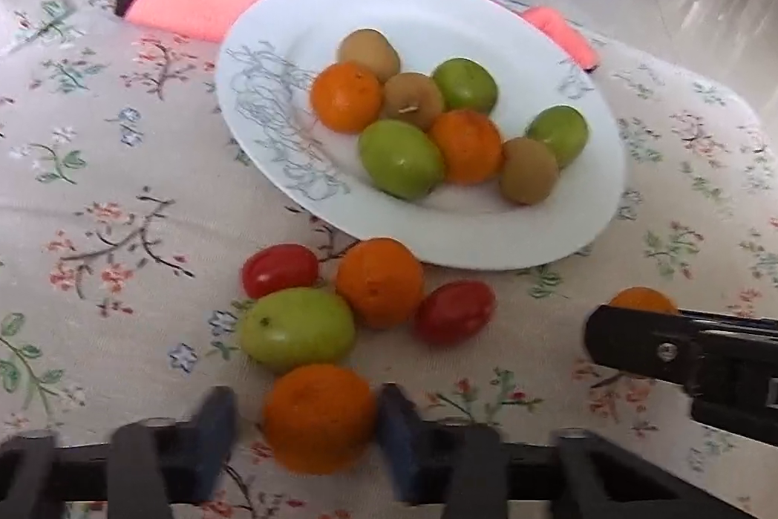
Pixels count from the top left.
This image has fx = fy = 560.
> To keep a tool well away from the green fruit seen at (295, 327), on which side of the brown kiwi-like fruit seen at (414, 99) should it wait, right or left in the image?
right
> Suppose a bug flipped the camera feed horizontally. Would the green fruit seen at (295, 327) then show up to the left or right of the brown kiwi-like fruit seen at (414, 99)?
right
